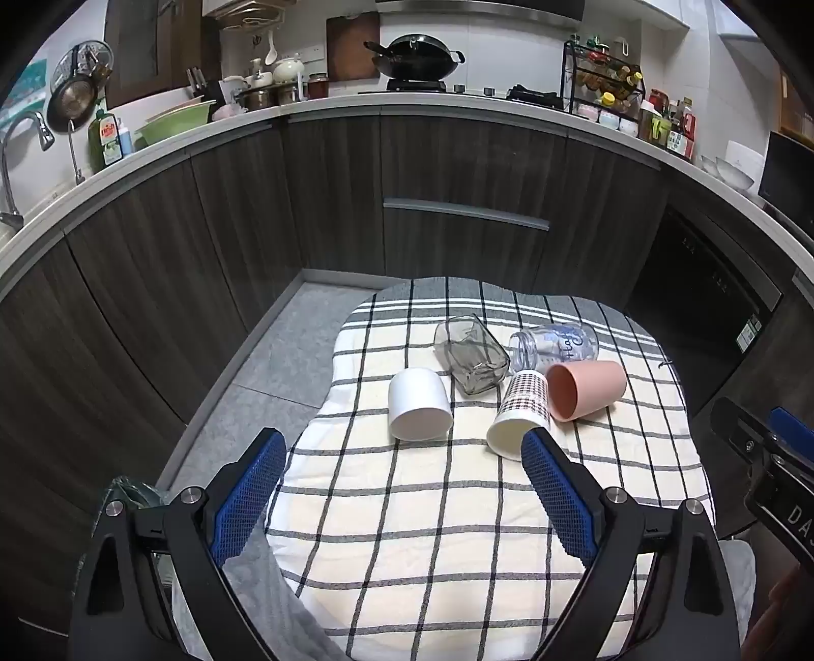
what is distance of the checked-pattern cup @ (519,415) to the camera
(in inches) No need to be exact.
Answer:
12 in from the camera.
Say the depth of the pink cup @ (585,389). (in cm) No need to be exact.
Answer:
Somewhere near 32 cm.
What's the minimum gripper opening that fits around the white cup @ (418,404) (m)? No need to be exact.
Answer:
The white cup @ (418,404): about 0.07 m.
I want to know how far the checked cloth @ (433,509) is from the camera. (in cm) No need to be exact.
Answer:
Close to 29 cm.
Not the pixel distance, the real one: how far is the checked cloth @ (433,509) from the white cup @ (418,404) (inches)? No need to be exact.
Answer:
They're about 4 in apart.
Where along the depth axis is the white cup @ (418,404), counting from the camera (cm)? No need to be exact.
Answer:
About 31 cm.
